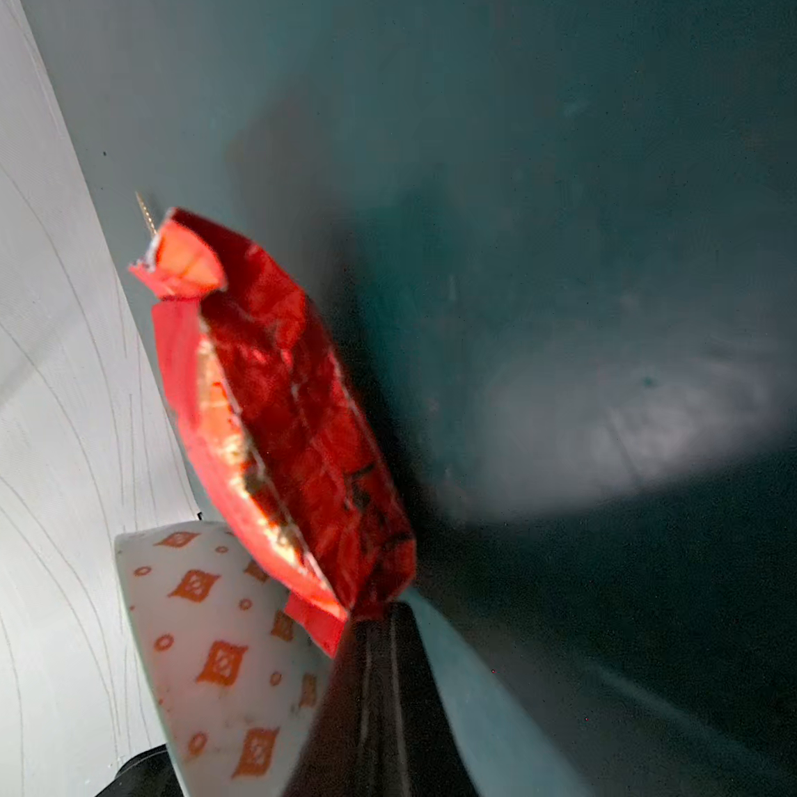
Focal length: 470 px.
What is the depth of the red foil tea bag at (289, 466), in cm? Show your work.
True size: about 7.3 cm
Opposite edges: (175, 209), (354, 614)
Size in pixels = sqrt((354 - 175)^2 + (614 - 209)^2) = 443 px
Distance from the camera = focal length * true size / size in pixels = 470 * 7.3 / 443 = 7.7 cm
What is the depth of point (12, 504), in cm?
49.6
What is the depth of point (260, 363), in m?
0.081
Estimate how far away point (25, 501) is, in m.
0.501
